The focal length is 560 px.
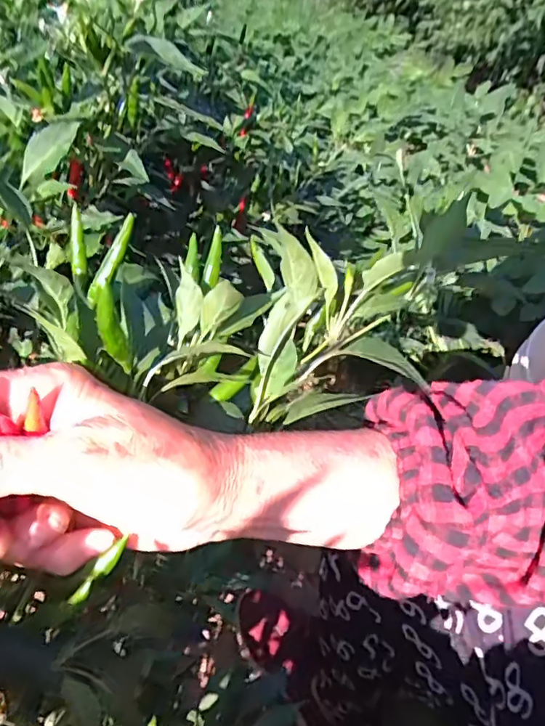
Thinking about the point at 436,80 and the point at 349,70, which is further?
the point at 349,70

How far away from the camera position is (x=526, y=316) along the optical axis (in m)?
0.772

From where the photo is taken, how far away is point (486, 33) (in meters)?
1.746

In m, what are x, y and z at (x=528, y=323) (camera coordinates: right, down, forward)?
(0.356, -0.055, 0.779)

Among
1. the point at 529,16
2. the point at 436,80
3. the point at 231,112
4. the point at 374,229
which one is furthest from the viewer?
the point at 529,16

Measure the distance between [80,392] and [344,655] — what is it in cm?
45.5

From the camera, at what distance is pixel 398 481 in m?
0.256

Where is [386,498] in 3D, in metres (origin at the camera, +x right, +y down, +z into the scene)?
(0.052, 0.062, 0.255)

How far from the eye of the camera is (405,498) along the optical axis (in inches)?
10.08

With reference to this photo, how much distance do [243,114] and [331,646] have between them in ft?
2.076

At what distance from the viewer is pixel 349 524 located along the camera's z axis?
0.831 ft

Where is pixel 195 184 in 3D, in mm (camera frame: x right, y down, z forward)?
(-99, -229, 719)

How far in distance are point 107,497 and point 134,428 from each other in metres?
0.026

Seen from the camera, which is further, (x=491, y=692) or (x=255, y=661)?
(x=255, y=661)

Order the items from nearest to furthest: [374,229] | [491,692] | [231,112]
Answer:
[491,692]
[231,112]
[374,229]

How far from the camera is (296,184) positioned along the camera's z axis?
65.6 cm

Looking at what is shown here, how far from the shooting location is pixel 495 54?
1810mm

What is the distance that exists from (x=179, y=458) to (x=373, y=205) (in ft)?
3.235

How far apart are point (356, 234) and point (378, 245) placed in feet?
0.157

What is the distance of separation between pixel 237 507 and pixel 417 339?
74.7cm

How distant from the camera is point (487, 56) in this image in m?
1.851

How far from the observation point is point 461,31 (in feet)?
6.151
